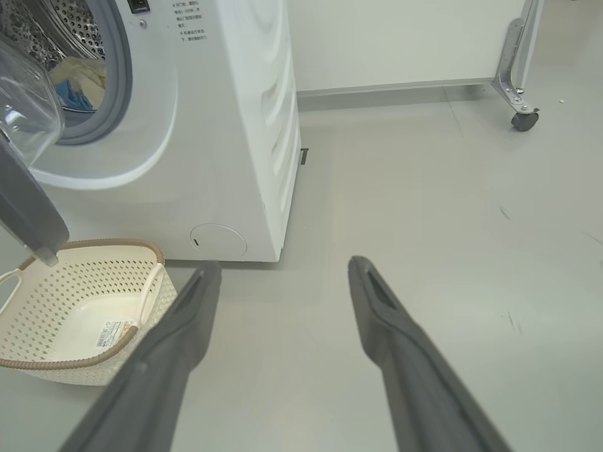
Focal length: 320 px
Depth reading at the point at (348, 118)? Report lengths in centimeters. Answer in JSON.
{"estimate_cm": 104.2}
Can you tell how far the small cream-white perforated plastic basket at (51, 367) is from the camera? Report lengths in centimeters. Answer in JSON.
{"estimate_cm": 41.1}
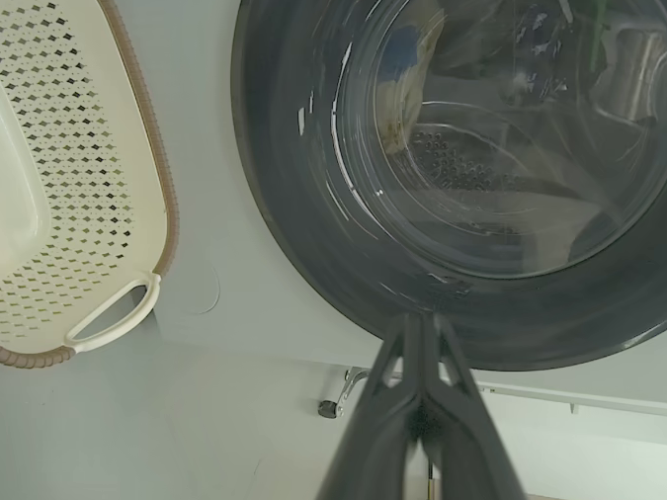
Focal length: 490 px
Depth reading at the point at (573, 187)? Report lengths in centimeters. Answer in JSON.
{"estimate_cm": 44.3}
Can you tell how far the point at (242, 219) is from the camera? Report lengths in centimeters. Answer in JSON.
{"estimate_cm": 54.5}
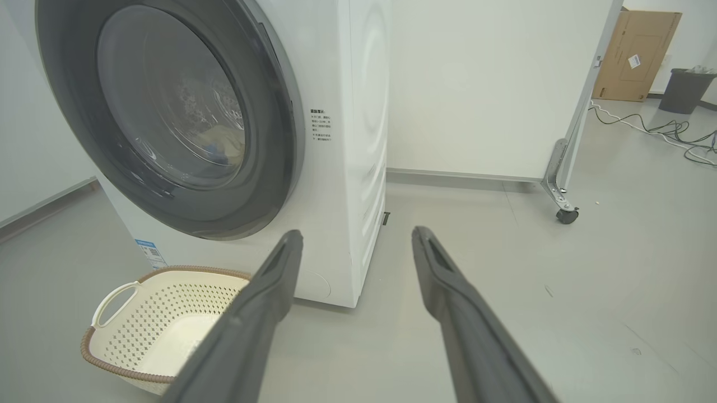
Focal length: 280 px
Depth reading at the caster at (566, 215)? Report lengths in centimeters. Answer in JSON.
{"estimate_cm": 89.6}
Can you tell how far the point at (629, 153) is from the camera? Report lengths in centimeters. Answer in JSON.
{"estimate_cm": 136.3}
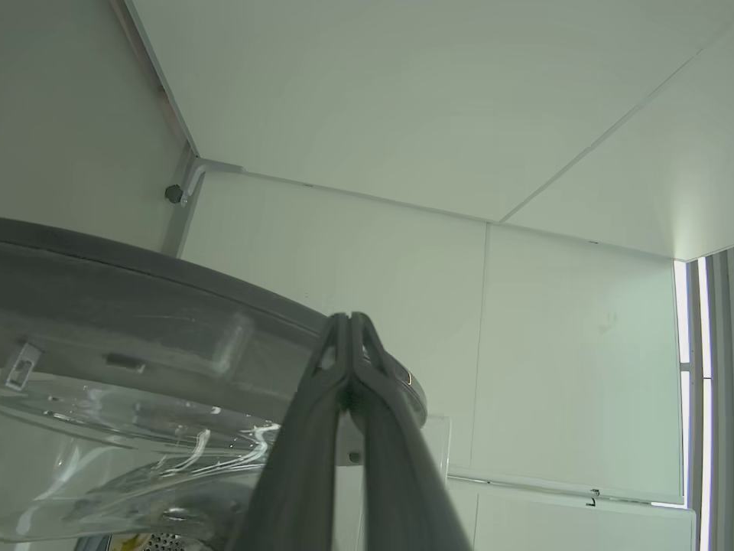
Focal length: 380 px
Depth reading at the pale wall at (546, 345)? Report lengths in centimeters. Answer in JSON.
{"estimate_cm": 126.2}
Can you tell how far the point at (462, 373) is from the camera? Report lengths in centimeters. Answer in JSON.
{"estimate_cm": 121.0}
